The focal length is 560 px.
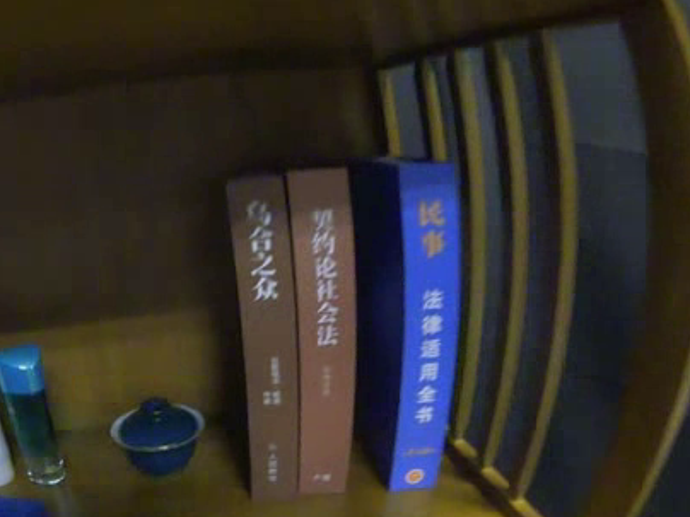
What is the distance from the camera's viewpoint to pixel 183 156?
1.577 ft

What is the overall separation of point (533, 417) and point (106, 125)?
43.0 cm

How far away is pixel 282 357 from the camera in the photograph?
0.370 meters

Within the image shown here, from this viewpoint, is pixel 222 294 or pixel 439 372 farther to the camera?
pixel 222 294

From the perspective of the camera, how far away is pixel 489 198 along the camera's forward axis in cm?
42.3

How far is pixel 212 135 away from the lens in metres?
0.488

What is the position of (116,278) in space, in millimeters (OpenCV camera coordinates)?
(-205, 20, 476)

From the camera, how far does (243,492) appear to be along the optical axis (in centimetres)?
40.1

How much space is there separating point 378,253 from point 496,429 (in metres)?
0.174

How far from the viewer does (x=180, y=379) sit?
1.685 feet

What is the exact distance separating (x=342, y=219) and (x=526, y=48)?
0.183 metres

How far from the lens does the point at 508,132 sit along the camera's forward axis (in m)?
0.359

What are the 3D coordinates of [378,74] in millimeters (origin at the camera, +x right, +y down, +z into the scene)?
(46, -200, 517)

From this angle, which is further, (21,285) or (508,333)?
(21,285)

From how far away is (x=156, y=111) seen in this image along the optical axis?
0.466 meters

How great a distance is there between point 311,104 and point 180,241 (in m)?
0.196

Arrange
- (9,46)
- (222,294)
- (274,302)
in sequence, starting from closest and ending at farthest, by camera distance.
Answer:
(9,46) → (274,302) → (222,294)
